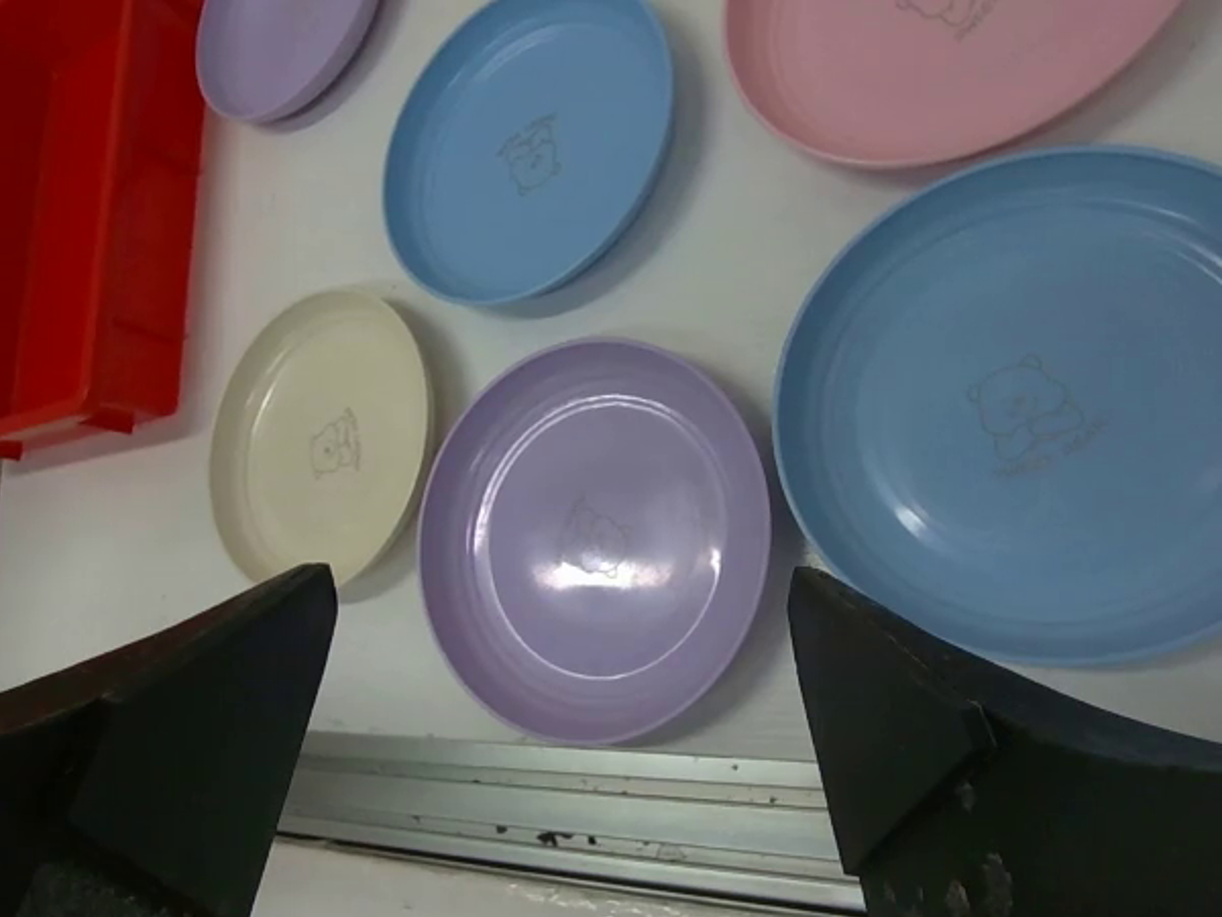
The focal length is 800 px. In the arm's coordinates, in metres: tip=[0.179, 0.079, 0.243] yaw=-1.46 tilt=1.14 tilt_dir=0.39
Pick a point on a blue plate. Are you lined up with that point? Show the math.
Blue plate: at (526, 151)
Going straight down, the gripper lands at: (855, 615)
Gap right in the picture ≈ -0.172 m
Gap up in the picture ≈ 0.272 m
Picture right, in the arm's axes = (cos(yaw), sin(yaw)) = (cos(-1.46), sin(-1.46)) = (0.111, -0.994)
Picture up, in the arm's axes = (-sin(yaw), cos(yaw)) = (0.994, 0.111)
Move = gap right × picture right + gap up × picture up = -0.172 × (0.111, -0.994) + 0.272 × (0.994, 0.111) = (0.251, 0.201) m
New position = tip + move = (0.179, 0.079) + (0.251, 0.201) = (0.430, 0.280) m
Length of the move = √(0.251² + 0.201²) = 0.322 m
Lined up (within 0.02 m)? 0.322 ≥ 0.02, so no
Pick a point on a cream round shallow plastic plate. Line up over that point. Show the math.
Cream round shallow plastic plate: at (322, 433)
Going straight down, the gripper lands at: (855, 615)
Gap right in the picture ≈ -0.334 m
Gap up in the picture ≈ 0.122 m
Picture right, in the arm's axes = (cos(yaw), sin(yaw)) = (cos(-1.46), sin(-1.46)) = (0.111, -0.994)
Picture up, in the arm's axes = (-sin(yaw), cos(yaw)) = (0.994, 0.111)
Move = gap right × picture right + gap up × picture up = -0.334 × (0.111, -0.994) + 0.122 × (0.994, 0.111) = (0.084, 0.346) m
New position = tip + move = (0.179, 0.079) + (0.084, 0.346) = (0.263, 0.425) m
Length of the move = √(0.084² + 0.346²) = 0.356 m
Lined up before the move (within 0.02 m)? 0.356 ≥ 0.02, so no
